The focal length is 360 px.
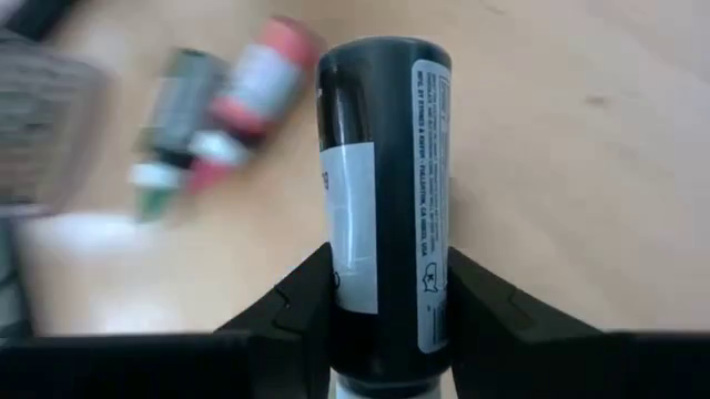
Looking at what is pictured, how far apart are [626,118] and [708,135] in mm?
29

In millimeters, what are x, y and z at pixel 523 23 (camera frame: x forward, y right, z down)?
(189, 90, -92)

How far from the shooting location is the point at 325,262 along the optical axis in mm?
89

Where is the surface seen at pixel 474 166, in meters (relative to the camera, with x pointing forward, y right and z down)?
(0.184, 0.062, -0.016)

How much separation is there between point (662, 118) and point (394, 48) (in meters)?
0.152

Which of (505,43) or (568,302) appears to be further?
(505,43)

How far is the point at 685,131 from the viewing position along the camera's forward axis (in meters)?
0.152

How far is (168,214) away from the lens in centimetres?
26.3

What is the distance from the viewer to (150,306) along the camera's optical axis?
25.2cm

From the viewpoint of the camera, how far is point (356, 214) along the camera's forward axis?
77 millimetres

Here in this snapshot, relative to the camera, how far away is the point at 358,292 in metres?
0.077

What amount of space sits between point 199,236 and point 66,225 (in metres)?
0.158

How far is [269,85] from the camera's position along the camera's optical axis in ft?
0.700

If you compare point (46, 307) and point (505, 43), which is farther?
point (46, 307)

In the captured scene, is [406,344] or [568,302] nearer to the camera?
[406,344]

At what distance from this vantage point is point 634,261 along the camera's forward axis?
149mm

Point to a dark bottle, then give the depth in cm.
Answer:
[383,165], 7.4 cm

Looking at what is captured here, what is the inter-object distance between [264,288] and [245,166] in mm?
83
